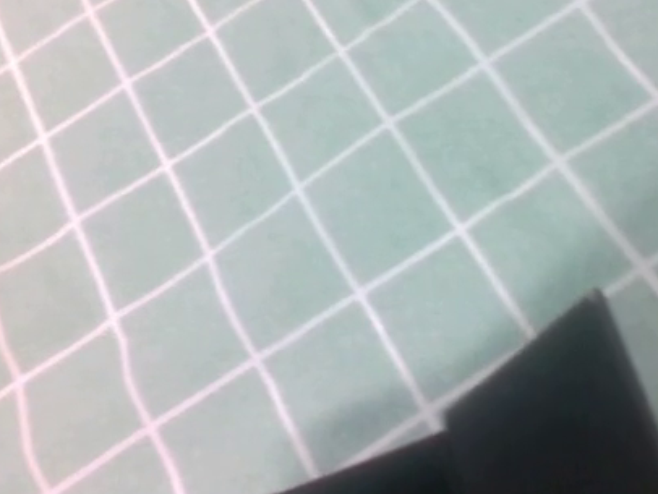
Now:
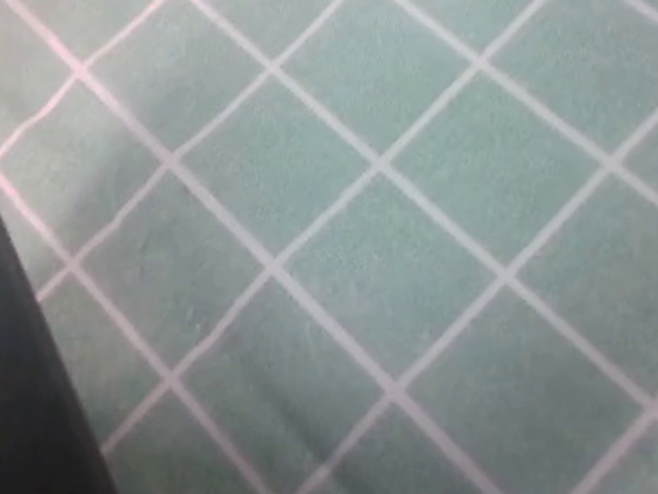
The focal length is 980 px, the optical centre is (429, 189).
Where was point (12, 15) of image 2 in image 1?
[493, 98]
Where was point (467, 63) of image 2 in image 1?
out of view
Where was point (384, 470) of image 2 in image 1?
out of view
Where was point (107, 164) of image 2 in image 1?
[575, 256]
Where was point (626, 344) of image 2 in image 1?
out of view
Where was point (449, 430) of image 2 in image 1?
out of view
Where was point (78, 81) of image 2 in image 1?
[552, 173]
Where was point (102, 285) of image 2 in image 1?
hidden
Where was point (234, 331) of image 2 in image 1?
out of view
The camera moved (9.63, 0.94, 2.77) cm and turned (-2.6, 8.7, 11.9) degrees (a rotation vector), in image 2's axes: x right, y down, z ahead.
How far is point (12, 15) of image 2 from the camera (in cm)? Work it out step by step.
In image 1: (493, 98)
Lens distortion: small
Corrected for the turn = (493, 98) rotated by (2.6, -8.7, -11.9) degrees = (320, 57)
Disparity in x = 320 - 12 = 308 px
Pixels from centre = 320 - 429 = -109 px
Depth = (focal length * move right - pixels from centre * move ahead) / disparity = (980 * 9.63 - (-109) * 2.77) / 308 = (9437.4 - (-301.93)) / 308 = 9739.33 / 308 = 31.6 cm
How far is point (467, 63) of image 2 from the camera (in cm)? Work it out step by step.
In image 1: out of view, so can't triangulate
Depth by eye ~ 28.1 cm
